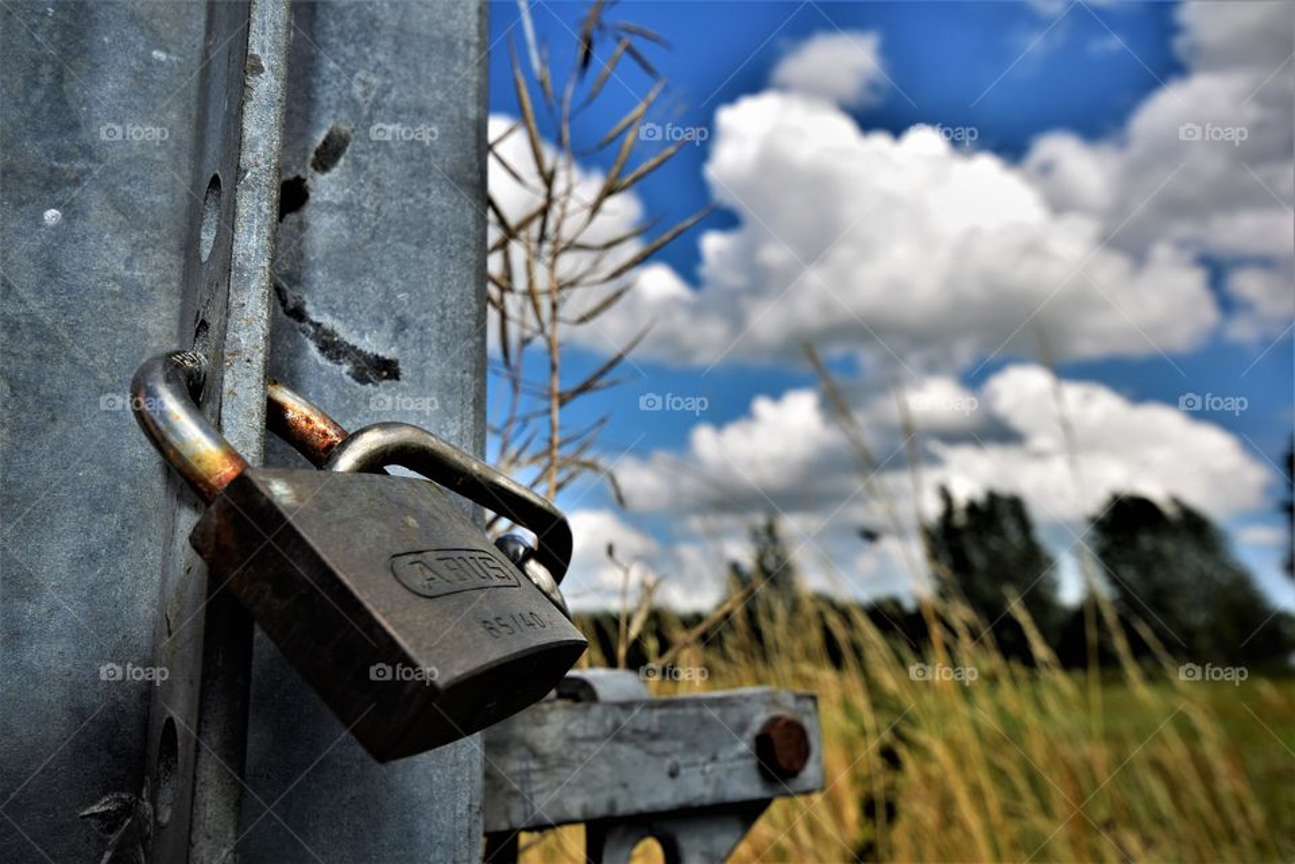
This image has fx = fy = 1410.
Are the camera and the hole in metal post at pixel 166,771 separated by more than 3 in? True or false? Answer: true
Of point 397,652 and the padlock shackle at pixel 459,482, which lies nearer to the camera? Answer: point 397,652
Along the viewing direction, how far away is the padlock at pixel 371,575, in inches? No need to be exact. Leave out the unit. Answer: 6
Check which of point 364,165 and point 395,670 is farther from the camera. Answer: point 364,165
